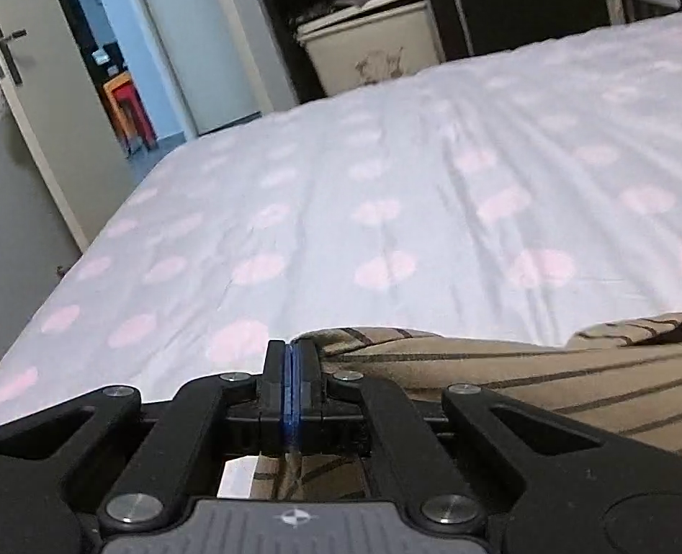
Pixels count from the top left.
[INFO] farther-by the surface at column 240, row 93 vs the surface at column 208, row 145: 1.85 m
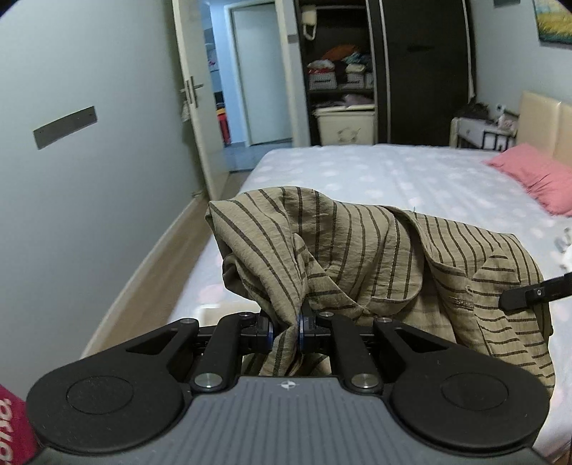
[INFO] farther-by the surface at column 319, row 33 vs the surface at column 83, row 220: 1.15 m
